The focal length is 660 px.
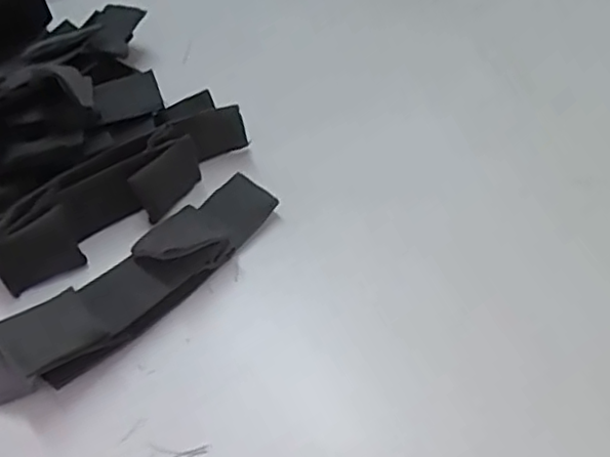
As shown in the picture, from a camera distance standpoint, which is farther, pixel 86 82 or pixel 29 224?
pixel 86 82

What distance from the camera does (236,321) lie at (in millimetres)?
417

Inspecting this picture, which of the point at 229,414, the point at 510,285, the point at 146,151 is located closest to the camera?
the point at 229,414

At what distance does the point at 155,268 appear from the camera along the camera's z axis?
41.6 cm

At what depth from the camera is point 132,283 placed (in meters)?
0.417

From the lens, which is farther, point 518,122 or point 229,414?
point 518,122

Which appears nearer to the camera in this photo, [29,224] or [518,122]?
[29,224]

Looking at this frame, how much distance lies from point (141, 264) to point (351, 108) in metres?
0.214

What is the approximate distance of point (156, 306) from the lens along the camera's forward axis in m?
0.407

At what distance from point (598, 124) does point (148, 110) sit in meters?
0.361

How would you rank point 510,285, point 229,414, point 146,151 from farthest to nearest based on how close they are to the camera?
point 510,285
point 146,151
point 229,414

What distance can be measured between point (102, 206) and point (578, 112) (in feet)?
1.264

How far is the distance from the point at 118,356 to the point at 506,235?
0.964 feet

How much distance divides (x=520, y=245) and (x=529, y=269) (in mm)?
20

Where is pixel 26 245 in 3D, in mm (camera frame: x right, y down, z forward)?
(-175, 11, 420)

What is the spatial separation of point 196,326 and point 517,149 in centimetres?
29.0

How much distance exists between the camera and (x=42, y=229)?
0.423 metres

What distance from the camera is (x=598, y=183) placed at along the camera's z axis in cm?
52.5

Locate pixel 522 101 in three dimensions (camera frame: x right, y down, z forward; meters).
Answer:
(0.177, -0.103, 0.538)

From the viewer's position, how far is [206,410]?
383 mm

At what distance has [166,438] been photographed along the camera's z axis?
37.7 cm

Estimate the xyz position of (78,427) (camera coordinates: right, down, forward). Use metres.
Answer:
(-0.130, 0.115, 0.385)

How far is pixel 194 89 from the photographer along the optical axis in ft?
1.689
